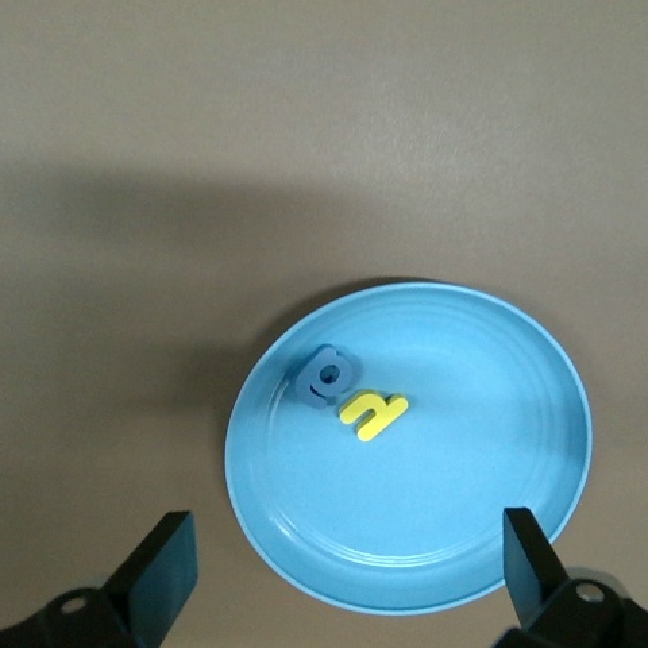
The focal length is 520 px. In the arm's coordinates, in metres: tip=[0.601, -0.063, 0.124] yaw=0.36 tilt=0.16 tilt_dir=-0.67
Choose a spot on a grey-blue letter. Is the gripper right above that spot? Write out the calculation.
Grey-blue letter: pixel (326, 374)
Going straight down, the gripper lands at: (343, 384)
Offset right in the picture ≈ -0.009 m
Offset up in the picture ≈ 0.004 m
Picture right, in the arm's axes = (cos(yaw), sin(yaw)) = (cos(0.36), sin(0.36)) = (0.936, 0.352)
Picture up, in the arm's axes = (-sin(yaw), cos(yaw)) = (-0.352, 0.936)
Move = offset right × picture right + offset up × picture up = -0.009 × (0.936, 0.352) + 0.004 × (-0.352, 0.936) = (-0.010, 0.001) m
Goal = tip + move = (0.601, -0.063) + (-0.010, 0.001) = (0.591, -0.062) m
Length of the move = √((-0.010)² + 0.001²) = 0.010 m
Lined up (within 0.02 m)? 0.010 < 0.02, so yes
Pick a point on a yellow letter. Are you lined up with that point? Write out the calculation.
Yellow letter: pixel (373, 415)
Going straight down, the gripper lands at: (343, 384)
Offset right in the picture ≈ 0.015 m
Offset up in the picture ≈ -0.020 m
Picture right, in the arm's axes = (cos(yaw), sin(yaw)) = (cos(0.36), sin(0.36)) = (0.936, 0.352)
Picture up, in the arm's axes = (-sin(yaw), cos(yaw)) = (-0.352, 0.936)
Move = offset right × picture right + offset up × picture up = 0.015 × (0.936, 0.352) + (-0.020) × (-0.352, 0.936) = (0.021, -0.013) m
Goal = tip + move = (0.601, -0.063) + (0.021, -0.013) = (0.622, -0.076) m
Length of the move = √(0.021² + (-0.013)²) = 0.025 m
Lined up (within 0.02 m)? 0.025 ≥ 0.02, so no
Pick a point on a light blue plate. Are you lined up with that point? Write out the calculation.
Light blue plate: pixel (489, 431)
Going straight down, the gripper lands at: (343, 384)
Offset right in the picture ≈ 0.082 m
Offset up in the picture ≈ -0.035 m
Picture right, in the arm's axes = (cos(yaw), sin(yaw)) = (cos(0.36), sin(0.36)) = (0.936, 0.352)
Picture up, in the arm's axes = (-sin(yaw), cos(yaw)) = (-0.352, 0.936)
Move = offset right × picture right + offset up × picture up = 0.082 × (0.936, 0.352) + (-0.035) × (-0.352, 0.936) = (0.089, -0.004) m
Goal = tip + move = (0.601, -0.063) + (0.089, -0.004) = (0.690, -0.067) m
Length of the move = √(0.089² + (-0.004)²) = 0.089 m
Lined up (within 0.02 m)? 0.089 ≥ 0.02, so no
